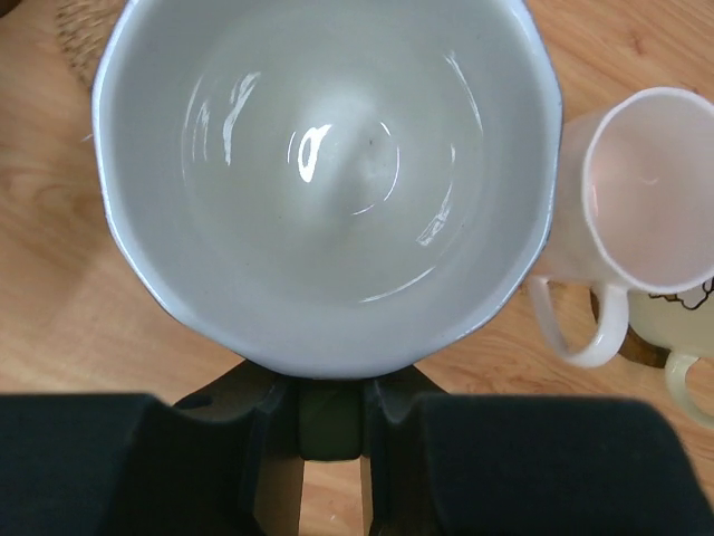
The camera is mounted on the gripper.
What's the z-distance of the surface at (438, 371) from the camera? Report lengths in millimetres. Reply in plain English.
The range from the camera to the surface at (438, 371) is 268mm.

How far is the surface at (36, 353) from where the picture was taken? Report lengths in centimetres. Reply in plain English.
Relative to the camera, the surface at (36, 353) sits at a depth of 22.1cm.

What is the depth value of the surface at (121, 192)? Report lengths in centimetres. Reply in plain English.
The camera is separated from the surface at (121, 192) by 7.5cm.

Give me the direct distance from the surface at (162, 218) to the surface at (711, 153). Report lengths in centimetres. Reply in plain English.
The surface at (711, 153) lies at a distance from the surface at (162, 218) of about 23.7cm.

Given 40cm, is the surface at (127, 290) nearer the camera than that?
yep

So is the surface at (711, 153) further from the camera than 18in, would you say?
nope

